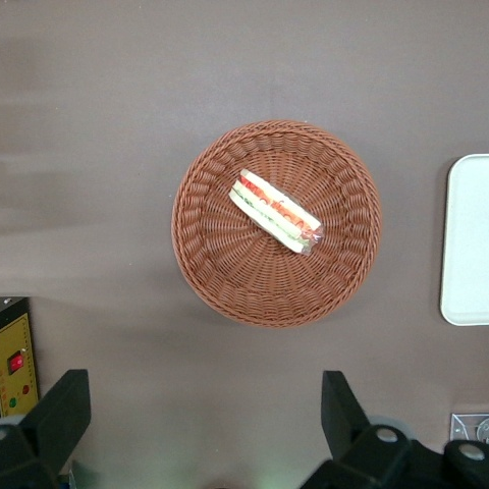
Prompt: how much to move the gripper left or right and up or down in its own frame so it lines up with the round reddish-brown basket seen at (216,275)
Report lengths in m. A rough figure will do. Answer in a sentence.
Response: The in-plane displacement from the gripper axis to the round reddish-brown basket seen at (216,275) amounts to 0.02 meters to the left and 0.06 meters down.

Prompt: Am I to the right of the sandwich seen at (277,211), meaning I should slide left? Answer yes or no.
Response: No.

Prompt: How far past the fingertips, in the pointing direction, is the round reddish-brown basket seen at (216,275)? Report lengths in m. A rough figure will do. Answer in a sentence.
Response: The approach-axis offset between the TCP and the round reddish-brown basket seen at (216,275) is 0.44 meters.

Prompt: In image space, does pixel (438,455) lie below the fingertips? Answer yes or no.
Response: Yes.

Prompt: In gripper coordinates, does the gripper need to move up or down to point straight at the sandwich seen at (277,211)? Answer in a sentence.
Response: For pointing at the sandwich seen at (277,211), the required vertical shift in the gripper's frame is up.

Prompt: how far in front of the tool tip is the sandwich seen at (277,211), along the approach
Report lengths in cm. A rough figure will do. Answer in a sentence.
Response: Projected onto the approach axis, the distance from the fingertips to the sandwich seen at (277,211) comes to 36 centimeters.

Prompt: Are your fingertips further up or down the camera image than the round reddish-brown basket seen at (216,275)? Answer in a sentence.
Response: In the camera image, the fingertips appear further down.

